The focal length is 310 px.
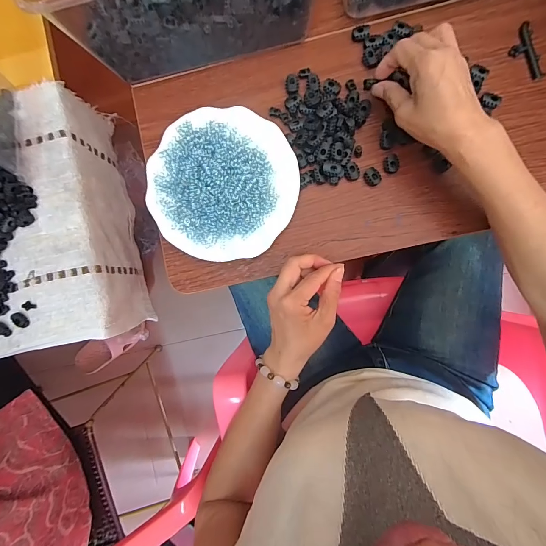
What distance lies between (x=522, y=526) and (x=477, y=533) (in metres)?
0.03

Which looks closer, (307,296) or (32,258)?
(307,296)

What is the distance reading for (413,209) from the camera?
386mm

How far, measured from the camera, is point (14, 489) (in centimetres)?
47.1

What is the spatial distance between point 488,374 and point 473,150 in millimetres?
354

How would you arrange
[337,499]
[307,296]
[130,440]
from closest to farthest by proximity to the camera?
[337,499] < [307,296] < [130,440]

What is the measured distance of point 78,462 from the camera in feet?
1.83

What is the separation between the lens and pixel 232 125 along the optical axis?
0.38 m

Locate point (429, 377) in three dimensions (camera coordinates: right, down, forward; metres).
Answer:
(0.223, 0.148, 0.446)

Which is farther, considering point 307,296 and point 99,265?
point 99,265

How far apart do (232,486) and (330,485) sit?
0.17 metres

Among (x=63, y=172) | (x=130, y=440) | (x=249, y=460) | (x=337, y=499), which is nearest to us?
(x=337, y=499)

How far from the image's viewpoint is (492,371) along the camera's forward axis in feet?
1.58

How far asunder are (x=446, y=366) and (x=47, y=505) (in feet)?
2.11

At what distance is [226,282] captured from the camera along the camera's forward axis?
409 mm

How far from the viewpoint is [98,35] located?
13.54 inches

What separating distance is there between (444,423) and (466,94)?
0.30 m

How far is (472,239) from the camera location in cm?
47.9

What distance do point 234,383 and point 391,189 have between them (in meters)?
0.34

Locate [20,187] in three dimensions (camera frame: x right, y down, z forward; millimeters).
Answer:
(-346, -117, 430)

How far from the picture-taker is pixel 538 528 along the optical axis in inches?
7.48

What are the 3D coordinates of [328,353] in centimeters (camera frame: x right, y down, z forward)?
(9.1, 13.3, 51.5)

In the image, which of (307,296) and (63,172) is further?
(63,172)
